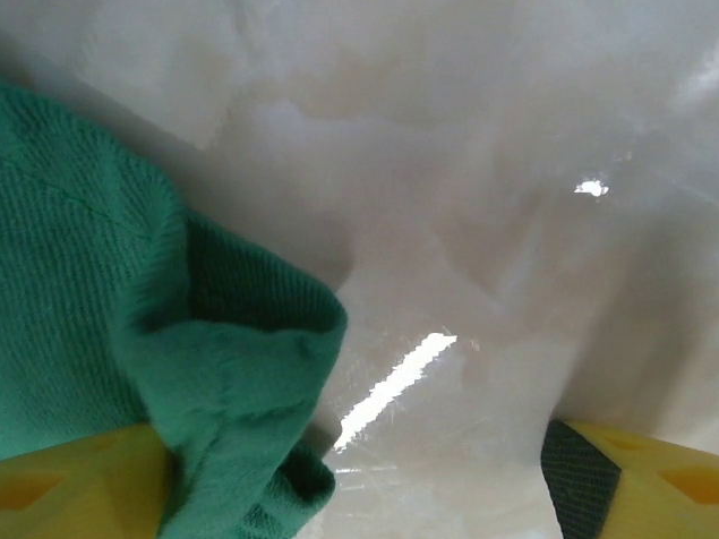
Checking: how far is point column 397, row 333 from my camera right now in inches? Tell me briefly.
Approximately 3.2 inches.
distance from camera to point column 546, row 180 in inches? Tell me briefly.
Roughly 2.7 inches.
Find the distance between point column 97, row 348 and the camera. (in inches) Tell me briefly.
The depth is 3.1 inches.
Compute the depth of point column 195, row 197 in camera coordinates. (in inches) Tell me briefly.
It's roughly 2.9 inches from the lens.
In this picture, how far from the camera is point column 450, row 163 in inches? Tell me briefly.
It's about 2.7 inches away.
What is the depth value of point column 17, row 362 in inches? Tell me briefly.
Estimated at 3.0 inches.
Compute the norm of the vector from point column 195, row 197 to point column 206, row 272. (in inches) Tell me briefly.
0.5 inches or so.
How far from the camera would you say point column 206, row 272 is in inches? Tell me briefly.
Approximately 2.9 inches.
